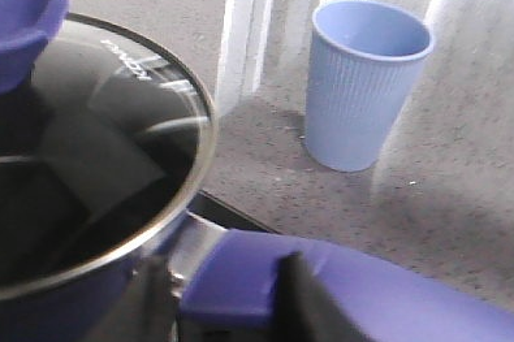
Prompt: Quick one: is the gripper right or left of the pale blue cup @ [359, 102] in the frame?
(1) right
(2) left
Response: 2

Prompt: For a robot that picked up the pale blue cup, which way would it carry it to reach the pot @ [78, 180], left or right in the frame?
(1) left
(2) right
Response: 1

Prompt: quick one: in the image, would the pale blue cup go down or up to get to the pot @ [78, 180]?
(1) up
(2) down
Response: 2

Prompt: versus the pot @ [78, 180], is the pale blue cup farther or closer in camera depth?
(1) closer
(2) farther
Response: 2

